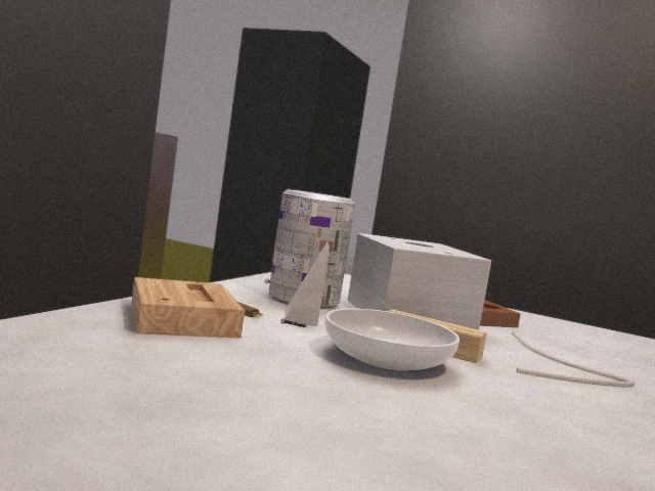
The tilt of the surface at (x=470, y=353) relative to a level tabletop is 90°.
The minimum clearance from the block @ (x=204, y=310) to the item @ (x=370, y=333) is 6.0 cm.
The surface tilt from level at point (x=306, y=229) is 90°.
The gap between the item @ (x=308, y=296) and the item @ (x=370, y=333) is 3.7 cm.
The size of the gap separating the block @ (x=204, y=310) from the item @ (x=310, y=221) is 7.5 cm.
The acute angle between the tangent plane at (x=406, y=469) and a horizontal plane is 0°.
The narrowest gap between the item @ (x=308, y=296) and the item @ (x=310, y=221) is 1.1 cm.
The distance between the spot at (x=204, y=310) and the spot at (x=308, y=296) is 10.9 cm.
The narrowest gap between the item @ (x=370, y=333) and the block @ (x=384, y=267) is 4.5 cm.
